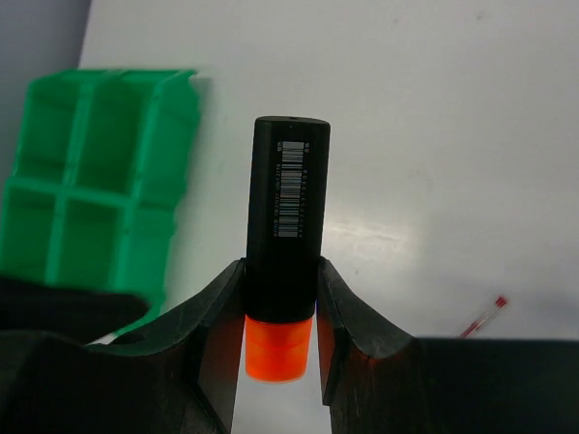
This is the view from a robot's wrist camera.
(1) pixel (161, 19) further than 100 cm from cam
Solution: No.
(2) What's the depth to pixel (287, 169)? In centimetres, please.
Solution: Depth: 12.3 cm.
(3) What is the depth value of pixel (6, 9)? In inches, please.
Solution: About 21.7 in.
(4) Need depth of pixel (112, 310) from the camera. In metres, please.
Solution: 0.192 m from the camera.
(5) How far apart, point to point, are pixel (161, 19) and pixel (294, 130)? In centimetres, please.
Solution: About 52.6 cm.
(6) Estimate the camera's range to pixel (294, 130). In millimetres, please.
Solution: The camera is 119 mm from pixel (294, 130).
